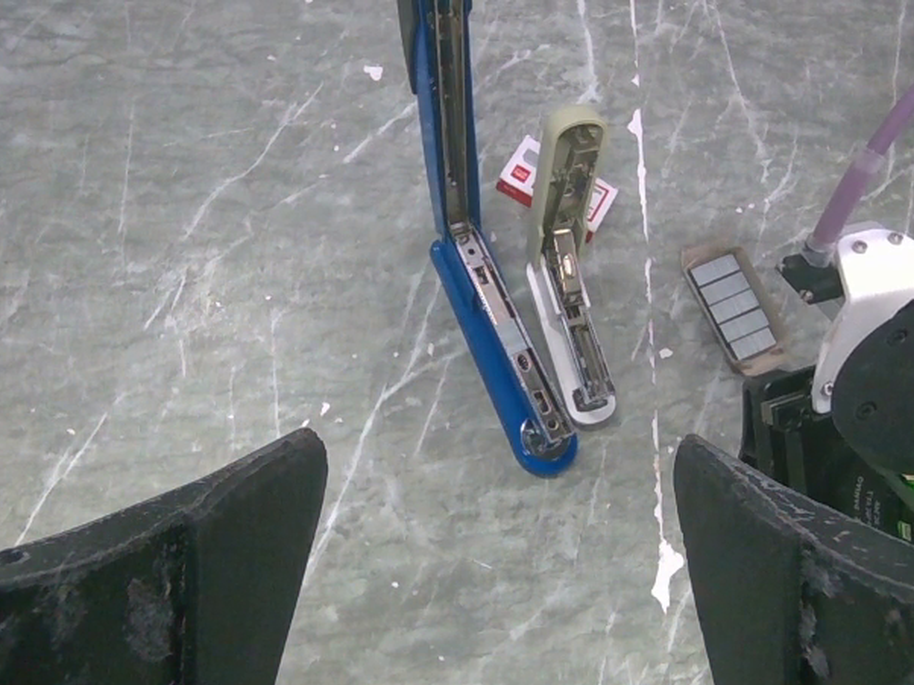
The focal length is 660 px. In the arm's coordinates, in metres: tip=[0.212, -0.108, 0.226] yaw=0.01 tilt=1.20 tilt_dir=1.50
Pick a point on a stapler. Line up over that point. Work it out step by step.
Stapler: pixel (477, 290)
Going straight down, the gripper lands at: (425, 517)
Offset right in the picture ~ 0.019 m
Offset up in the picture ~ 0.122 m
Picture right, in the arm's axes = (cos(yaw), sin(yaw)) = (cos(0.01), sin(0.01)) = (1.000, 0.010)
Picture up, in the arm's axes = (-sin(yaw), cos(yaw)) = (-0.010, 1.000)
Move = offset right * picture right + offset up * picture up = 0.019 * (1.000, 0.010) + 0.122 * (-0.010, 1.000) = (0.018, 0.122) m
New position = tip + move = (0.212, -0.108) + (0.018, 0.122) = (0.230, 0.014) m
Length of the move = sqrt(0.018**2 + 0.122**2) = 0.123 m
Lined up before moving (within 0.02 m)? 0.123 >= 0.02, so no
